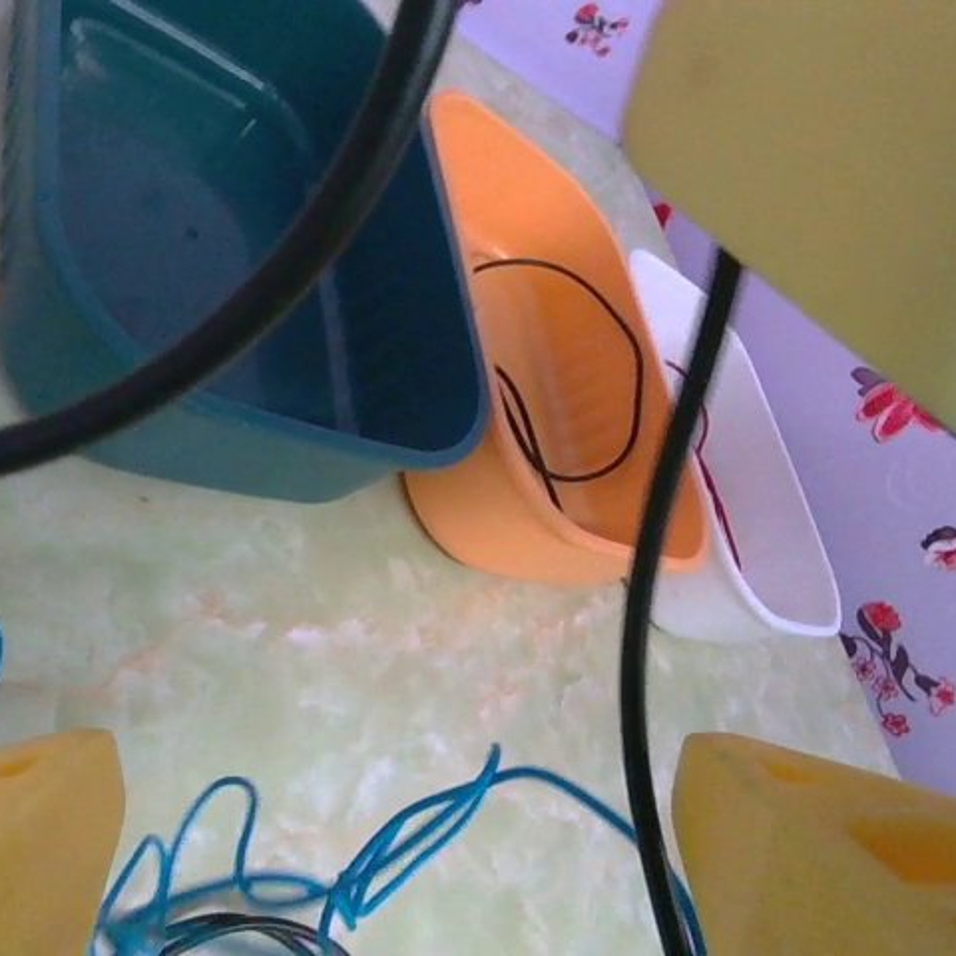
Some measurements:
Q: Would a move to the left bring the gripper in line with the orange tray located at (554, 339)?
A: no
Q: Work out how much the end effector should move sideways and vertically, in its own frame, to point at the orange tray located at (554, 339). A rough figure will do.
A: You'd move 4 inches to the right and 3 inches down.
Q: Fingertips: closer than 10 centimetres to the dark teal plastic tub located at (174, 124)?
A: no
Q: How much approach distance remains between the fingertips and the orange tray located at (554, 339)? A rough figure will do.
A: It's 15 inches.
